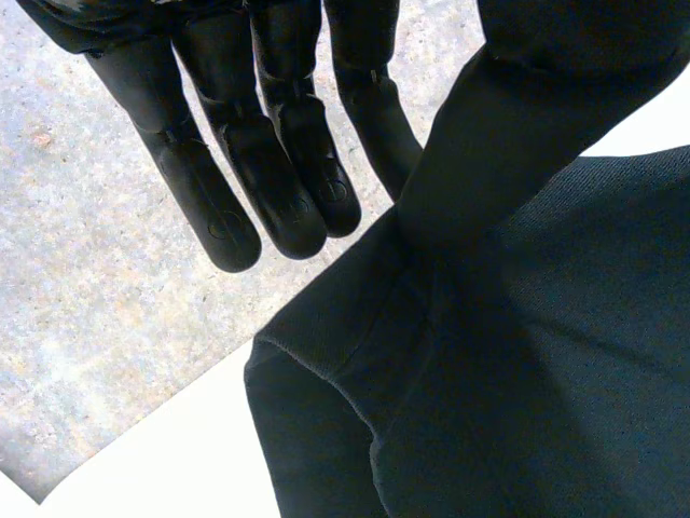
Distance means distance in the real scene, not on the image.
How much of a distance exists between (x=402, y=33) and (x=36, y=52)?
54.7cm

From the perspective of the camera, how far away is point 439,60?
0.76 metres

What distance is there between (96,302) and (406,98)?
1.964 feet

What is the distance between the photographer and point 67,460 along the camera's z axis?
2.009 ft

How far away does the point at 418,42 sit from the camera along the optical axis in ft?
2.43

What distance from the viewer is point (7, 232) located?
55.5 centimetres

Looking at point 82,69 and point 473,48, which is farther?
point 473,48

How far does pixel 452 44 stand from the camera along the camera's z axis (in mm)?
767

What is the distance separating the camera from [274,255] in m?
0.69

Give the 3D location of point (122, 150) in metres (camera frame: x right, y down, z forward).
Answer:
(-0.316, -0.158, 0.594)

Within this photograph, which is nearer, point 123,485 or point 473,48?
point 123,485

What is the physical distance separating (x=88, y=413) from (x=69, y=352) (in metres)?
0.10

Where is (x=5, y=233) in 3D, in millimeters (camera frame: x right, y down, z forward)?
(-450, -38, 555)

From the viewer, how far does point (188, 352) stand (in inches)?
25.87

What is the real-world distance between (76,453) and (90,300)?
22.9 centimetres

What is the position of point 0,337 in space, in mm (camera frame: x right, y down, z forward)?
(-466, 101, 566)

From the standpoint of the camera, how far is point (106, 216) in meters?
0.59

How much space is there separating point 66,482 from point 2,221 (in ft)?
1.24

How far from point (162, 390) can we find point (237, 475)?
0.881ft

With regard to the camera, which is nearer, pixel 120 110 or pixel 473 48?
pixel 120 110

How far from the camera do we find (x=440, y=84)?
0.77 meters
